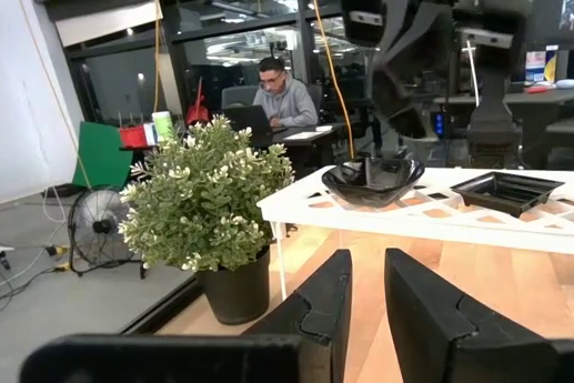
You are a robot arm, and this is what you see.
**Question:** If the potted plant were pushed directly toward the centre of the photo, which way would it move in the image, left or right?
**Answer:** right

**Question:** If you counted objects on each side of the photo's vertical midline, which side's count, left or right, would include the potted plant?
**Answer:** left

